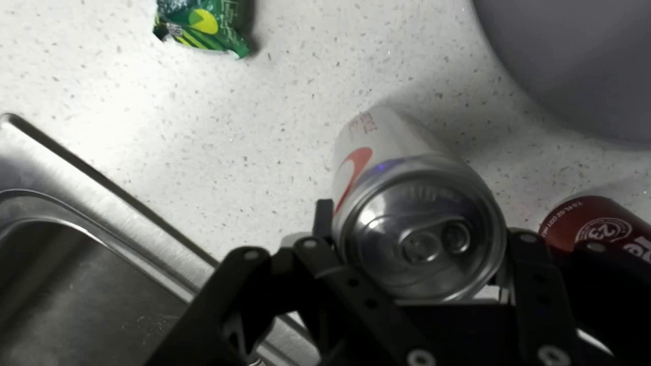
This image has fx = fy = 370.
- What's the as-the-crow-flies distance from pixel <608, 35> to pixel <51, 243>? Give it in mm. A rough figure will do. Don't use digits.
- four hundred fifty-five millimetres
- What's the as-the-crow-flies distance from pixel <140, 16> to pixel <304, 203>? Give it in mm. A rough figure will do. Don't use digits.
- one hundred forty-four millimetres
- What's the as-the-crow-flies distance from pixel <397, 330> to pixel <361, 74>? Give it in mm. A rough figure will do. Don't use digits.
- one hundred sixty-six millimetres
- Camera-wise, pixel <51, 243> or pixel <360, 162>, which is closer?
- pixel <360, 162>
- Identify whichever of pixel <140, 16> and pixel <397, 330> lies farther from the camera.
- pixel <140, 16>
